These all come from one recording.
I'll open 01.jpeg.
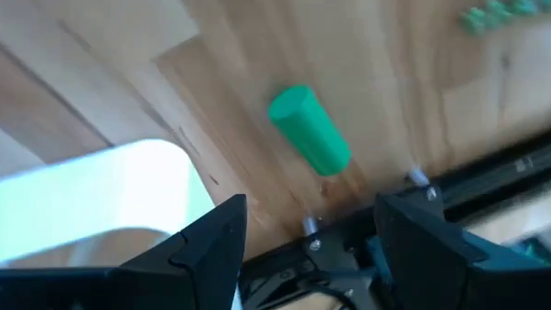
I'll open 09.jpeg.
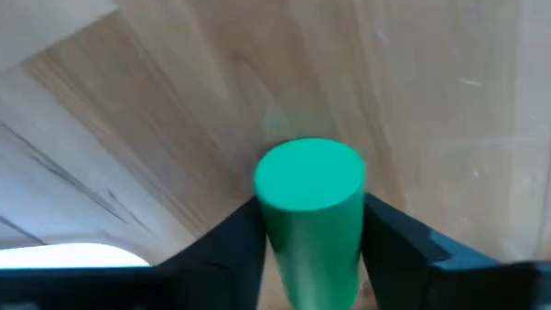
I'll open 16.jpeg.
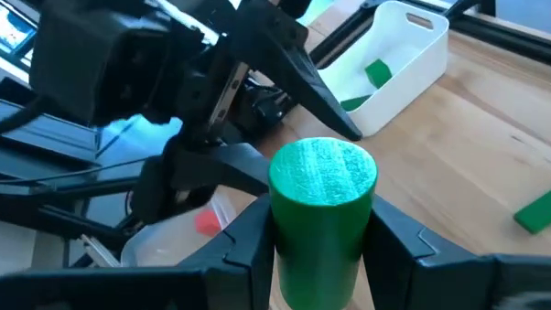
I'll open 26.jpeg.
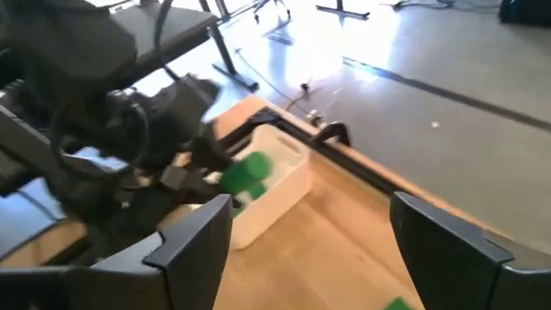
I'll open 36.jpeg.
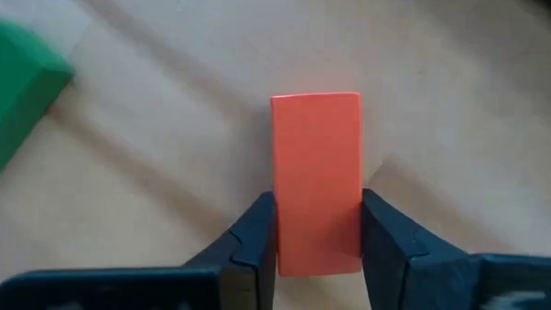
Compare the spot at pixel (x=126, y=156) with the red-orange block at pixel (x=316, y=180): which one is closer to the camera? the red-orange block at pixel (x=316, y=180)
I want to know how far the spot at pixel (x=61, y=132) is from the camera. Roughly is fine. 12 centimeters
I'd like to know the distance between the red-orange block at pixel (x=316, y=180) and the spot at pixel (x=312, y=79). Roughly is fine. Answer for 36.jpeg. 4 centimeters
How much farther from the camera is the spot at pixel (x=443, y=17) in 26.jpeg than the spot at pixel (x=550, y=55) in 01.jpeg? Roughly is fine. 227 centimeters
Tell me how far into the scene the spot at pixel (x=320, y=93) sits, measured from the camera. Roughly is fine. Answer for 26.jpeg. 220 centimeters
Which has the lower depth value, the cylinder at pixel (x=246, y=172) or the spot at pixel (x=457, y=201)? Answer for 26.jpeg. the cylinder at pixel (x=246, y=172)
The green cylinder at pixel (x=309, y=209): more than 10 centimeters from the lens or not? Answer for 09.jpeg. no
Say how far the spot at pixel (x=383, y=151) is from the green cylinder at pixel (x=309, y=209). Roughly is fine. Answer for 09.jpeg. 4 centimeters
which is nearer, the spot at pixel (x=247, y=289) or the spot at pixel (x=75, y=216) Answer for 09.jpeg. the spot at pixel (x=247, y=289)
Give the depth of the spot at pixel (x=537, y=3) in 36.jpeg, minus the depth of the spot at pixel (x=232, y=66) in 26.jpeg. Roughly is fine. -257 centimeters
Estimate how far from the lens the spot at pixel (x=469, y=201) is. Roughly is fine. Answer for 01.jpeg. 28 centimeters
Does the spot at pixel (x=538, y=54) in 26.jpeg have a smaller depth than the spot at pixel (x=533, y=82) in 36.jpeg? no
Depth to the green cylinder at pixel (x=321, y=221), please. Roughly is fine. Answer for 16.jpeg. 7 centimeters
